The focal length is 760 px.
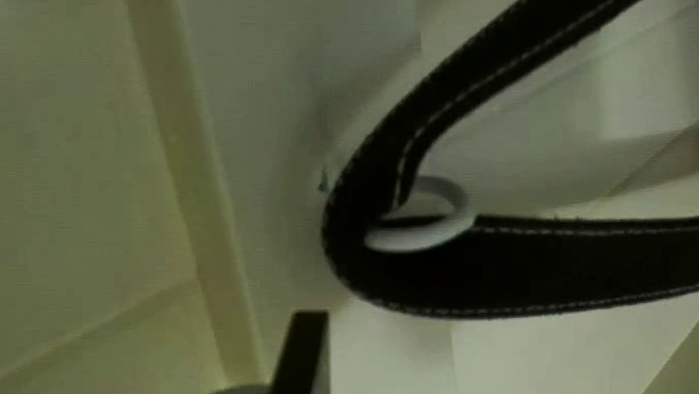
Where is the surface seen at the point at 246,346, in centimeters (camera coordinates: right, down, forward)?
(-3.1, 4.5, 22.8)

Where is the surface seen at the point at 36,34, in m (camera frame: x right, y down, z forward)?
(-0.074, -0.038, 0.188)

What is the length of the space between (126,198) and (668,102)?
37.5cm

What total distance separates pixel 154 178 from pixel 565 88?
0.749ft

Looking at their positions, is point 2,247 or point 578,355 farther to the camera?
point 578,355

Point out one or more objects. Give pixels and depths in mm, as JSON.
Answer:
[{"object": "black strap", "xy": [629, 264], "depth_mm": 262}, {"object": "white hook", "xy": [423, 238], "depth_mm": 205}]

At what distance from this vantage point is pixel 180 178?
217 millimetres

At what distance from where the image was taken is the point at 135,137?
0.209 meters

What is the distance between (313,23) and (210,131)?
0.150 ft

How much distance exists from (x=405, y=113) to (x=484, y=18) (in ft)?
0.412

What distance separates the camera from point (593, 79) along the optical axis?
0.392 meters

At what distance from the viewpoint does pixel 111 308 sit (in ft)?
0.690

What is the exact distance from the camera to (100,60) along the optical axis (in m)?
0.200

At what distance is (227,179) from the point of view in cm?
20.7

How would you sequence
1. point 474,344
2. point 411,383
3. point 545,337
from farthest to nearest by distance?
point 545,337
point 474,344
point 411,383

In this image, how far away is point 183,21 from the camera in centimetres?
19.2

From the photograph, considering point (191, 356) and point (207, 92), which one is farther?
point (191, 356)

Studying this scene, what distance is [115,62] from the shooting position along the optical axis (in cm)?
20.3
